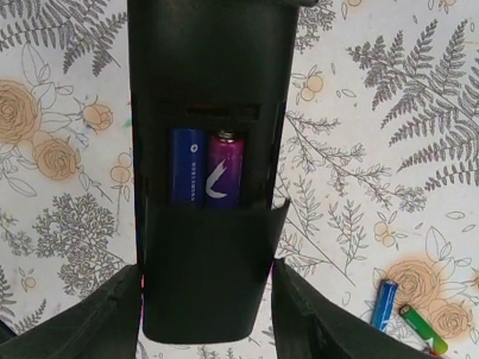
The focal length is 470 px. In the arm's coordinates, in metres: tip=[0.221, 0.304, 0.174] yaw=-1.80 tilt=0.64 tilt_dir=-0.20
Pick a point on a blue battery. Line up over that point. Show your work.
Blue battery: pixel (188, 142)
Spot straight below the gripper: (206, 273)
Error right in the picture: about -0.004 m
Error up in the picture: about 0.043 m
Picture right, in the arm's axes = (cos(yaw), sin(yaw)) = (cos(-1.80), sin(-1.80)) = (-0.227, -0.974)
Picture up, in the arm's axes = (-sin(yaw), cos(yaw)) = (0.974, -0.227)
Move = error right * picture right + error up * picture up = -0.004 * (-0.227, -0.974) + 0.043 * (0.974, -0.227) = (0.043, -0.006) m
New position = tip + move = (0.221, 0.304) + (0.043, -0.006) = (0.264, 0.298) m
Distance to move = sqrt(0.043^2 + (-0.006)^2) = 0.043 m
Already lined up (within 0.02 m)? 0.043 >= 0.02, so no
